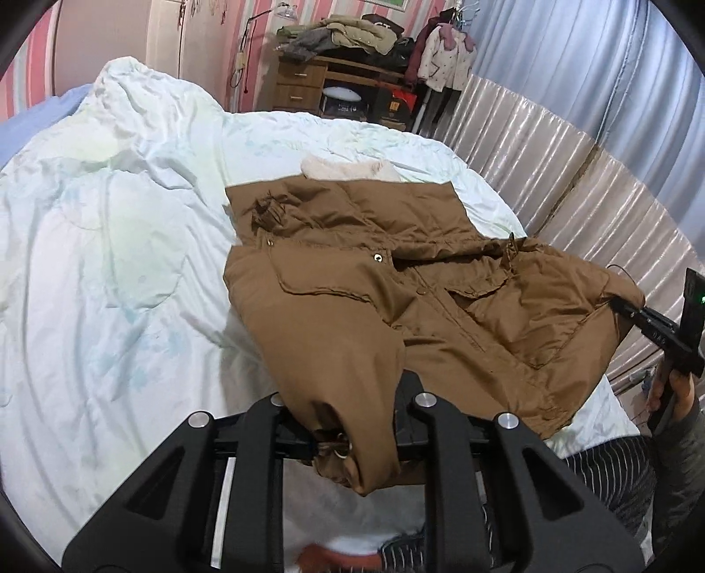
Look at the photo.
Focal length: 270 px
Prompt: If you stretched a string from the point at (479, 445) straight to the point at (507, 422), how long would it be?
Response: 11 millimeters

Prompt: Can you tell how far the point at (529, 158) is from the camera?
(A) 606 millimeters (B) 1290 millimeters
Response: (B)

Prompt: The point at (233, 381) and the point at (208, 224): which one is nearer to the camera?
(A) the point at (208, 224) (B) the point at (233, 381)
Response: (B)

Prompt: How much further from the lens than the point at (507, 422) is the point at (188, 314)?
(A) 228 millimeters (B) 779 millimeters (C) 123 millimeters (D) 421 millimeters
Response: (A)

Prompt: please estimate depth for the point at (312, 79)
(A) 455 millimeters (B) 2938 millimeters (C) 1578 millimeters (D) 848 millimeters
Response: (C)

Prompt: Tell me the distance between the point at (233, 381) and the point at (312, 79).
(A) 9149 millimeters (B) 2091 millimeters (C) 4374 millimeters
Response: (B)

